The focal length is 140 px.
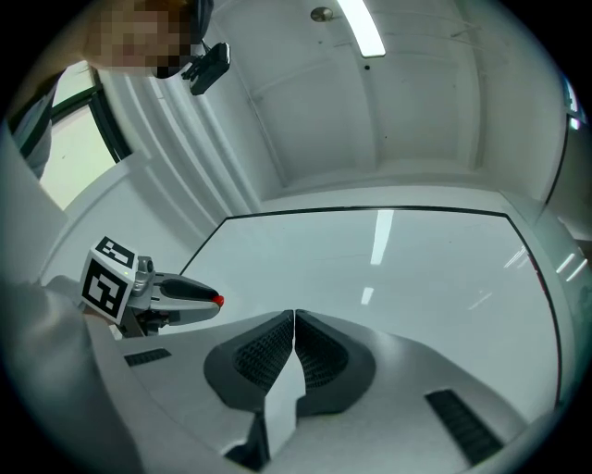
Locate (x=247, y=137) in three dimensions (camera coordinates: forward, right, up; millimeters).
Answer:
(1415, -580, 1240)

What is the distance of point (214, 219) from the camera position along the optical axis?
1206 millimetres

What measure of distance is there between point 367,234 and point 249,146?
176.0 cm

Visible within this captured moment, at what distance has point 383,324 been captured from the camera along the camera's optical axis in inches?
7.42

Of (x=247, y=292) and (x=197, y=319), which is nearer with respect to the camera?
(x=197, y=319)

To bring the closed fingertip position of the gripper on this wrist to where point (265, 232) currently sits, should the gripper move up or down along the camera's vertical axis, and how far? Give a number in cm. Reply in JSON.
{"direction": "up", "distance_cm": 7.9}

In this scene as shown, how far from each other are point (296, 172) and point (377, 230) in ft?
6.341

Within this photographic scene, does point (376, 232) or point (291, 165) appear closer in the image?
point (376, 232)

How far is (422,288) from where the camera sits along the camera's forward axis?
0.200 m

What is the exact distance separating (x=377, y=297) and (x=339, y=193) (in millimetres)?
1092

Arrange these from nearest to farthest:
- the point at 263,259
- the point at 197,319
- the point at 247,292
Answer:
1. the point at 197,319
2. the point at 247,292
3. the point at 263,259

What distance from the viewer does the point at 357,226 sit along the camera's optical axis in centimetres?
36.2

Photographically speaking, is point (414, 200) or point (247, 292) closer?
point (247, 292)

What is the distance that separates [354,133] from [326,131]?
1.128 feet

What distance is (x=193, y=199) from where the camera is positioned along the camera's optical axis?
1.025 m

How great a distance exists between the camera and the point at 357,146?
4.863 feet

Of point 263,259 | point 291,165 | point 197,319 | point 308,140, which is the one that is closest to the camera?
point 197,319

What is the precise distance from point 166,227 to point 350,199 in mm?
1430

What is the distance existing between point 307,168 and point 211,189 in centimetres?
139.1

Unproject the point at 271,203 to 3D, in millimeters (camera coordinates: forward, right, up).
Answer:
(1428, -253, 390)

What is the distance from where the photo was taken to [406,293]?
207mm

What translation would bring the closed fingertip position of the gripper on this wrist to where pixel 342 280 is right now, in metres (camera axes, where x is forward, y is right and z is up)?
(0.164, 0.103, -0.029)

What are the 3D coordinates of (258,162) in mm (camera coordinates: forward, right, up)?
(1624, -474, 997)

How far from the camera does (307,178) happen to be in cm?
195.9

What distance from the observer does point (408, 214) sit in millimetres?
331

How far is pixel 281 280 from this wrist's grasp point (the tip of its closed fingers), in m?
0.217

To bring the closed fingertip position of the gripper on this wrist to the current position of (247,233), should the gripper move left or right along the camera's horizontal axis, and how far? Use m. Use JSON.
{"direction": "left", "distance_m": 0.174}
